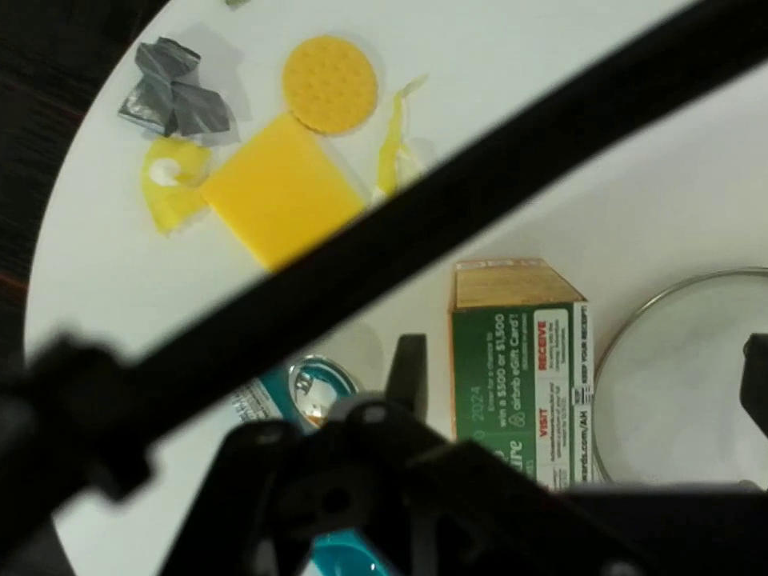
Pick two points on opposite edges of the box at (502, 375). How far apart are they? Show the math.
Physical size ≈ 5.0 cm
Edges: (451, 378), (592, 370)
Size in pixels = √((592 - 451)² + (378 - 370)²) = 141 px
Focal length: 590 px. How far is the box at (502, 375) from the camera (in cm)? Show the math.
Depth = focal length · physical size / size in pixels = 590 · 5.0 / 141 = 20.9 cm
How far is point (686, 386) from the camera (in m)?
0.335
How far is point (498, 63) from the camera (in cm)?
30.3
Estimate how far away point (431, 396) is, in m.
0.336
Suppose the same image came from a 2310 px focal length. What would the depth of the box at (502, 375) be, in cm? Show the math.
Depth = focal length · physical size / size in pixels = 2310 · 5.0 / 141 = 81.9 cm
